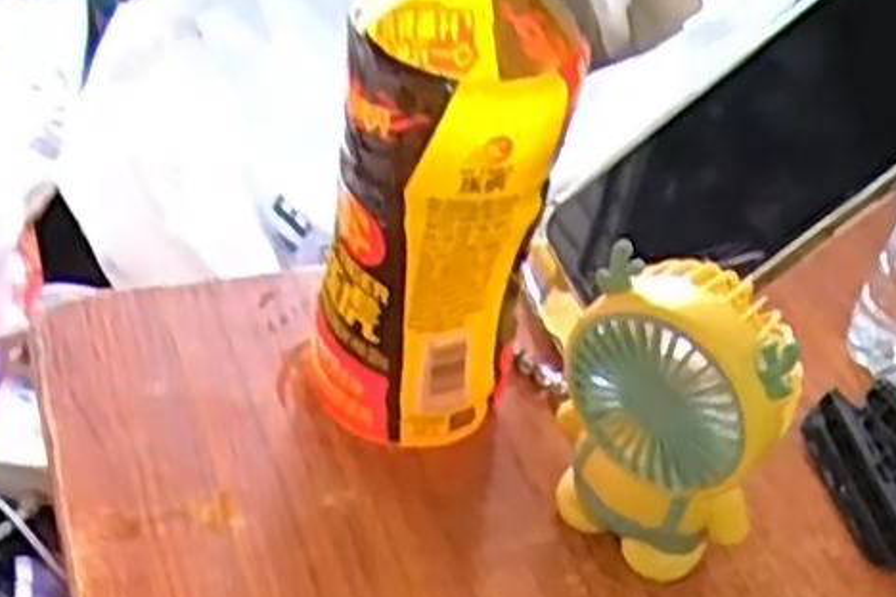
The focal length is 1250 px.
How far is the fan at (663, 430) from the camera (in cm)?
39.2
